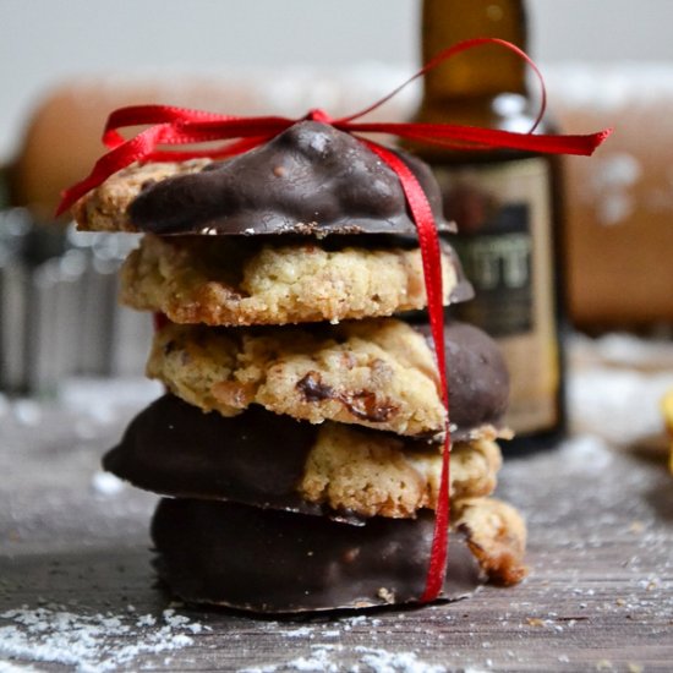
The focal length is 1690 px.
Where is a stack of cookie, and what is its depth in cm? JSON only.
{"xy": [304, 382], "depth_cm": 25.4}
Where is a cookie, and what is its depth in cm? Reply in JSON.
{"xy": [294, 461], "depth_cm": 26.1}
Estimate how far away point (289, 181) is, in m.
0.253
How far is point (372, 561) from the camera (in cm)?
26.6
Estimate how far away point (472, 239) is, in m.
0.373
